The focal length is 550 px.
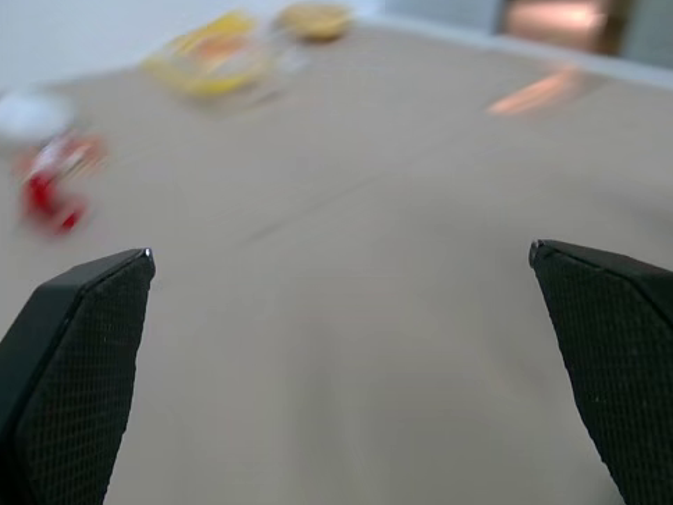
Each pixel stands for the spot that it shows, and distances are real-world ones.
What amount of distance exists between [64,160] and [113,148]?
44 millimetres

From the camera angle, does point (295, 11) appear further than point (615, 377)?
Yes

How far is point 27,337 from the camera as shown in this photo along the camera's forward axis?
6.4 cm

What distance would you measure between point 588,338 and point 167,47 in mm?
684

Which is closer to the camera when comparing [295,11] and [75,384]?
[75,384]

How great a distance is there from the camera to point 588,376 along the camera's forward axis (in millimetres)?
87

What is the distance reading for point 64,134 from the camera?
490 millimetres

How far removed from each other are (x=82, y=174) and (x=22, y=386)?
41.1 cm

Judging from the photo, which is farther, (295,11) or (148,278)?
(295,11)

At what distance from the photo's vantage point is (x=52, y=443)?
0.198 feet

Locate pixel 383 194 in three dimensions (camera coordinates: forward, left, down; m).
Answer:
(0.407, -0.034, -0.043)

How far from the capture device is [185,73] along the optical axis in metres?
0.59

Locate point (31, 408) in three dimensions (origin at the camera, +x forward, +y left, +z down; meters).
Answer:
(0.057, 0.033, 0.017)

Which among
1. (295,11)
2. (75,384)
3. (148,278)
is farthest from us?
(295,11)

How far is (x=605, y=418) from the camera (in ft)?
0.27

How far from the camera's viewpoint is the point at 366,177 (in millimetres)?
431

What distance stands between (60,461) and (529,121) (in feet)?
1.80

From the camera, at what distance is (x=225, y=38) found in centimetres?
63.1

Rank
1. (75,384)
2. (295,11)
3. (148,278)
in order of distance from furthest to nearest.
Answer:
1. (295,11)
2. (148,278)
3. (75,384)

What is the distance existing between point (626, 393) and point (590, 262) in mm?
21

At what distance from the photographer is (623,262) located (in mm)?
87

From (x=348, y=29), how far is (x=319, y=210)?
0.61m

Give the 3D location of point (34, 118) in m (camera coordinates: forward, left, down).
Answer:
(0.441, 0.256, -0.113)
